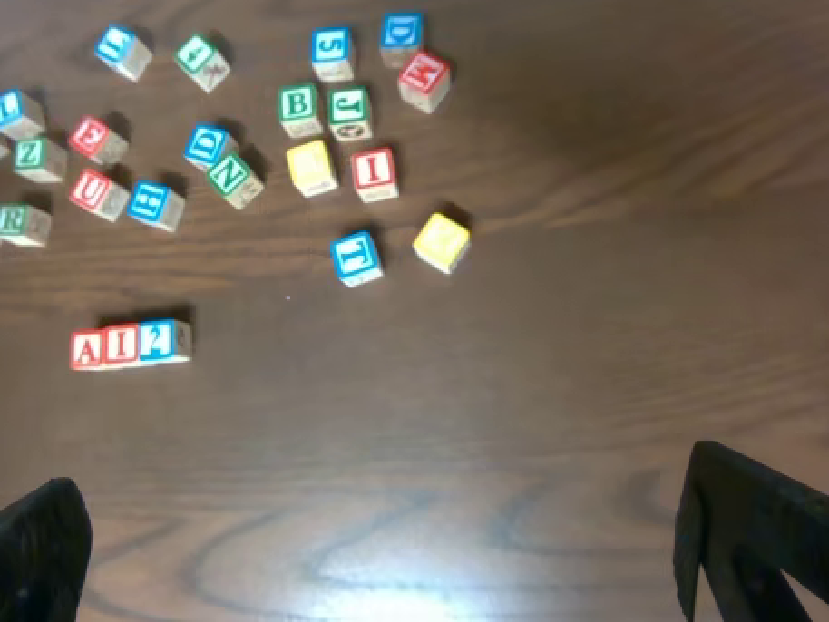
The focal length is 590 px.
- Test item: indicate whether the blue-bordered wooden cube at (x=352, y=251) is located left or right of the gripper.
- The side of the gripper that the blue-bordered wooden cube at (x=352, y=251) is on is the left.
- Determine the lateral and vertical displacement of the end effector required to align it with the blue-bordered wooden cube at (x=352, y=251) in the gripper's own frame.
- The alignment correction needed for the blue-bordered wooden cube at (x=352, y=251) in the gripper frame is 1.1 cm to the left and 8.2 cm down.
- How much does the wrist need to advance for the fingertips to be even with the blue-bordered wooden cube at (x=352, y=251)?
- The gripper's remaining advance to be level with the blue-bordered wooden cube at (x=352, y=251) is 34.0 cm.
